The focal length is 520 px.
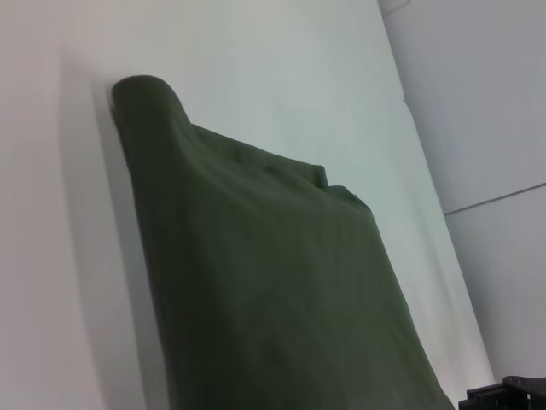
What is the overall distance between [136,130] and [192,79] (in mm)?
88

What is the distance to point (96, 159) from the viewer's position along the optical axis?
0.793 ft

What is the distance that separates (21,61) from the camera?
0.733 feet

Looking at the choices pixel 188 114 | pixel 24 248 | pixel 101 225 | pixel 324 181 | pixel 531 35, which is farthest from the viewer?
pixel 531 35

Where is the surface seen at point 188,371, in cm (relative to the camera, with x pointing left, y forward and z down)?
(3.6, 24.1, 7.5)

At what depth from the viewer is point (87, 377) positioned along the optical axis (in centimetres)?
20.1

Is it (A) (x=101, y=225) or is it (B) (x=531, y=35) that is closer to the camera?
(A) (x=101, y=225)

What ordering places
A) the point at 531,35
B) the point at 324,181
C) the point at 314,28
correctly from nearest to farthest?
the point at 324,181 → the point at 314,28 → the point at 531,35

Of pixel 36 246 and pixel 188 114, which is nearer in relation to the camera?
pixel 36 246

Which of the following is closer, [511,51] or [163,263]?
[163,263]

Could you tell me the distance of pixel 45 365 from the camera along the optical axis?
189 millimetres

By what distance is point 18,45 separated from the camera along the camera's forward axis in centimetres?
22.5

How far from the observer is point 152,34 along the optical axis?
312mm

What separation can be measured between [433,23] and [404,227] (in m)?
0.446

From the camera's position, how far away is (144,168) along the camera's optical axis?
0.255 meters

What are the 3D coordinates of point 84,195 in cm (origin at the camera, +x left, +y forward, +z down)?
(8.0, 22.9, -0.6)

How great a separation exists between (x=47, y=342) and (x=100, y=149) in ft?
0.307

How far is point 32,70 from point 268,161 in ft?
0.584

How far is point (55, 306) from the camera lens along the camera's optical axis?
20.0 cm

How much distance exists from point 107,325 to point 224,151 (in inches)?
5.67

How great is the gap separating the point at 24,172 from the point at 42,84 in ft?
0.150

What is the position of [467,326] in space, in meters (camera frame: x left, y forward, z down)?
(-0.288, 0.754, 0.170)

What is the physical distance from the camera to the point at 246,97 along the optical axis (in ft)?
1.283
